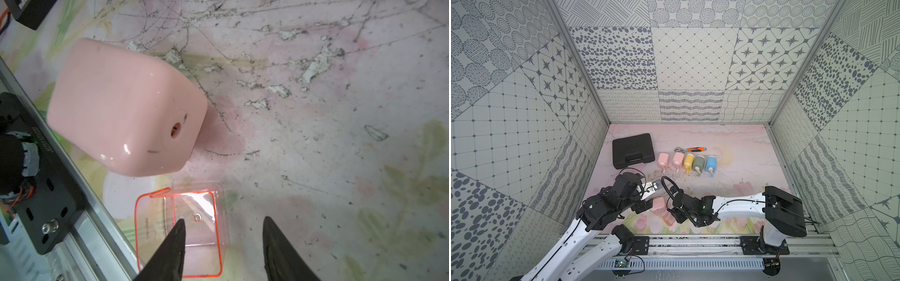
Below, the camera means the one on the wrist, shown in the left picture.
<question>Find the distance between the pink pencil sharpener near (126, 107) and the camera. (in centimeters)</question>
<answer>roughly 6.7 centimeters</answer>
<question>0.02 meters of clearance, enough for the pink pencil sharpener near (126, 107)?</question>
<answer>no</answer>
